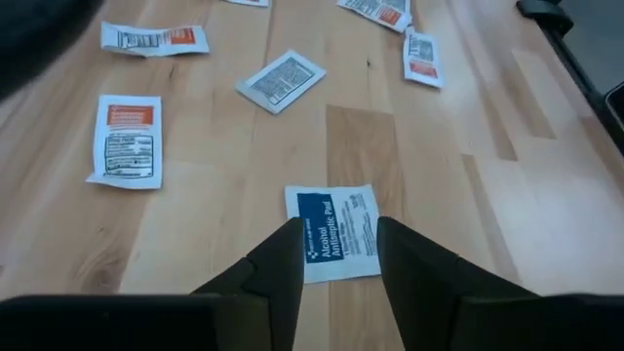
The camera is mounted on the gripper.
(1) To drag the orange-print packet at [127, 140] away from the blue-print packet at [336, 233], should I pull it rightward in the picture?
Solution: no
(2) Putting the grey-print packet at [282, 80] into the spot the orange-print packet at [127, 140] currently occupies means moving it which way in the image, right or left?
Solution: left
(3) If the robot must leave behind whichever item appears nearer the bottom of the photo, which of the blue-print packet at [336, 233] or the orange-print packet at [127, 140] does it take?
Solution: the orange-print packet
